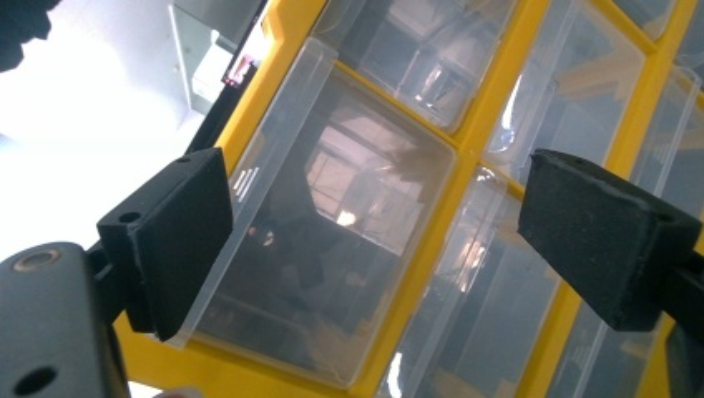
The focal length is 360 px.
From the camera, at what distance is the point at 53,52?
150.5 centimetres

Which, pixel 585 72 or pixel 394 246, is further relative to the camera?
pixel 585 72

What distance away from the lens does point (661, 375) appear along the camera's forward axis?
21.5 centimetres

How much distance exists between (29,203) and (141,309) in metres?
1.783

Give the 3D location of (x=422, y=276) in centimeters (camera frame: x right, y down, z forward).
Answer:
(3.2, 3.5, 16.2)

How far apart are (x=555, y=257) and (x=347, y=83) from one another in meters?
0.101

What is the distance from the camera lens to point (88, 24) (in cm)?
161.9

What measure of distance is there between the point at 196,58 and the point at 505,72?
7.695ft

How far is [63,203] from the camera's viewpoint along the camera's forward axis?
56.94 inches

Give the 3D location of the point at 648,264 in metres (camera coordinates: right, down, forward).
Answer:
(0.055, 0.012, 0.066)

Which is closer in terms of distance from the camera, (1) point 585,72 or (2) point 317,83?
(2) point 317,83

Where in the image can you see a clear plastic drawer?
[332, 249]

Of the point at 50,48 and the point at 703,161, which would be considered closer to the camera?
the point at 703,161

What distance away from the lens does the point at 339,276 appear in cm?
14.8

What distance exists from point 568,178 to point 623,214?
0.054ft

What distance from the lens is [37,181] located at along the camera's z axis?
4.641ft

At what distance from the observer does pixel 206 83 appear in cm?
213.7

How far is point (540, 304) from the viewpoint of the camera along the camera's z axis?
0.189 m
